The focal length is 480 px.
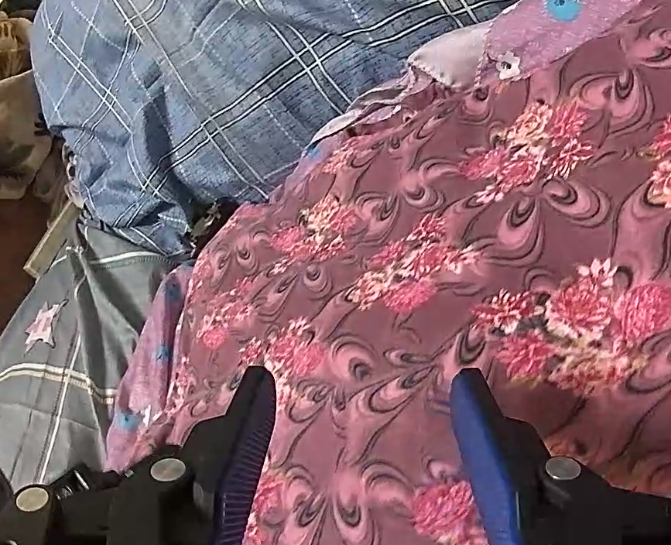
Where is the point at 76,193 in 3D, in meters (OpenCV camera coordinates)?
(-0.410, -0.119, 0.664)

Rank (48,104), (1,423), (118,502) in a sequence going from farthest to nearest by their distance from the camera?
(48,104) > (1,423) > (118,502)

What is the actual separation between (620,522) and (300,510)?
6.27 inches

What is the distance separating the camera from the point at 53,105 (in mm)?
565

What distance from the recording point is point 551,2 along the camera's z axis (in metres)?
0.240

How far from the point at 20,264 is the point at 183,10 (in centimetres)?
52.8

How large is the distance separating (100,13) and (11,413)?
48.9 cm

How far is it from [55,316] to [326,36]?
466 mm

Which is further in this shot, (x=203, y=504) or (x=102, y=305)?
(x=102, y=305)

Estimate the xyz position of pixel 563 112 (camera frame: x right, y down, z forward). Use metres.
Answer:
(0.109, -0.076, 0.199)

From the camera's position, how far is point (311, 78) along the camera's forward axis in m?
0.387

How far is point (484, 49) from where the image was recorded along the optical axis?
27.5 cm

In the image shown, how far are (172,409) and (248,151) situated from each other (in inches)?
10.31

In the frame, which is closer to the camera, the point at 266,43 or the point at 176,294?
the point at 266,43

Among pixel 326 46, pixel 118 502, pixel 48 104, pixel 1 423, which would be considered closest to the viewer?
pixel 118 502

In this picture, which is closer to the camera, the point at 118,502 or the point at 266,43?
the point at 118,502

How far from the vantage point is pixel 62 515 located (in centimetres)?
6.8

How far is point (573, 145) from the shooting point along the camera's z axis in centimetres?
18.3

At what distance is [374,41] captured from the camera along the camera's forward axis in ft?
1.128

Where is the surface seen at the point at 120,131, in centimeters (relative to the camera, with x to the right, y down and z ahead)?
(-27.2, -17.3, 53.7)

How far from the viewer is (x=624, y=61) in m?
0.189

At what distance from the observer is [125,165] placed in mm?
548

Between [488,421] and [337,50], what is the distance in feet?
1.124
